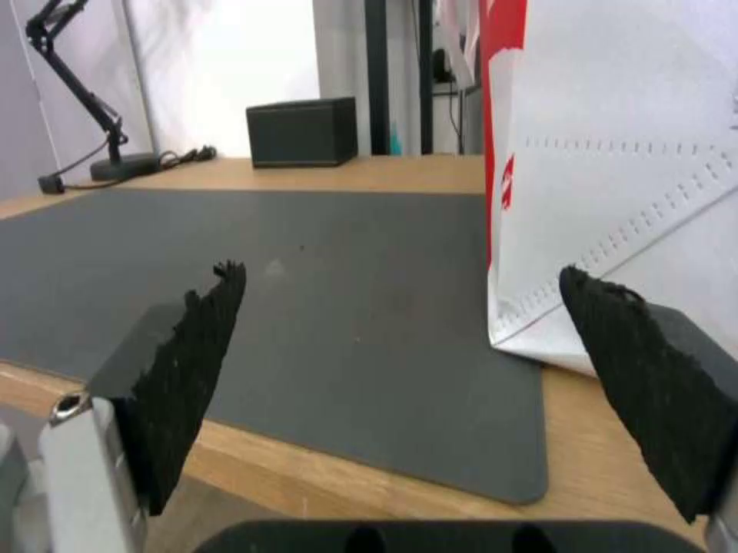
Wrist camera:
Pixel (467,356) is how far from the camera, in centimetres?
around 25 centimetres
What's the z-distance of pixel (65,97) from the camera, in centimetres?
around 107 centimetres
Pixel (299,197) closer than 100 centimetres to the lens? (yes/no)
yes
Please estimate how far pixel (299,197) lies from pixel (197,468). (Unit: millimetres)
around 429 millimetres
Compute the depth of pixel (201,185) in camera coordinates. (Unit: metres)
around 0.72 metres
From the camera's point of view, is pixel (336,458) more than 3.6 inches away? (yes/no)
yes
